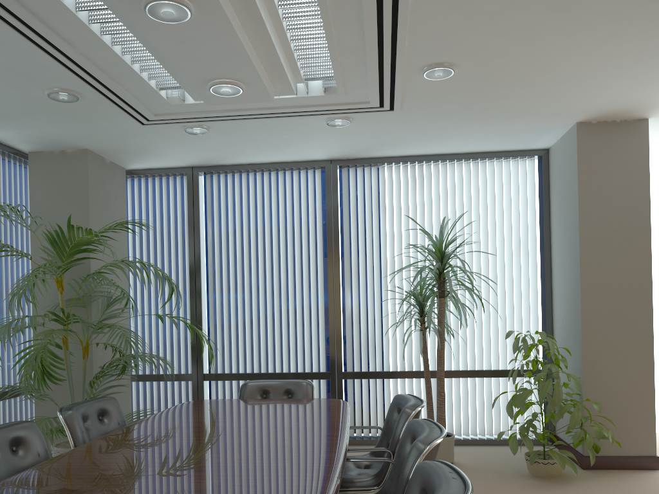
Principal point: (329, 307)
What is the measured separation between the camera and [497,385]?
597 centimetres

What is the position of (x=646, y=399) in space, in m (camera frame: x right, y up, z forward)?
(2.75, -0.80, 4.92)

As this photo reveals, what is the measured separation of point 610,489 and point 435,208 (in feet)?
10.3

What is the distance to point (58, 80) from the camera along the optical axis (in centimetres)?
381

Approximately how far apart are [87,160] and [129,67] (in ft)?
6.78

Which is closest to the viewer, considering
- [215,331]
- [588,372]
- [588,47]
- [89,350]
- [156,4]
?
[156,4]

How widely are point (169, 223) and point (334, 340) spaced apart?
7.49 feet

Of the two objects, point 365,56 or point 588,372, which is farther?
point 588,372

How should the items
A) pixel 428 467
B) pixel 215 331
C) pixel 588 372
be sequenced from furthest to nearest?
pixel 215 331, pixel 588 372, pixel 428 467

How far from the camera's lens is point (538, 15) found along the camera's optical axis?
3.09m

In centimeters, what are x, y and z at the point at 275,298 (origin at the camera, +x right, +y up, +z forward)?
(-60, 10, 622)

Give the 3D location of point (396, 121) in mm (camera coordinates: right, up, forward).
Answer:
(573, 1581, 4837)

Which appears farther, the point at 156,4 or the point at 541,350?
the point at 541,350

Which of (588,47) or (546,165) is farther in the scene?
(546,165)

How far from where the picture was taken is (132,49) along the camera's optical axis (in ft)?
11.4

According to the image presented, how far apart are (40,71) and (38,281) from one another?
2.39m

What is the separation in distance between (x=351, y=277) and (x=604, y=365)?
8.60ft

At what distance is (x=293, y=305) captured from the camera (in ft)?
20.2

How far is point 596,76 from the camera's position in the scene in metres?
3.97

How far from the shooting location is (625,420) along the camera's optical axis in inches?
194

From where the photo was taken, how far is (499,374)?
589cm

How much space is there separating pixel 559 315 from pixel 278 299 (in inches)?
114

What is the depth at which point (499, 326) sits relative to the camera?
6.01 meters
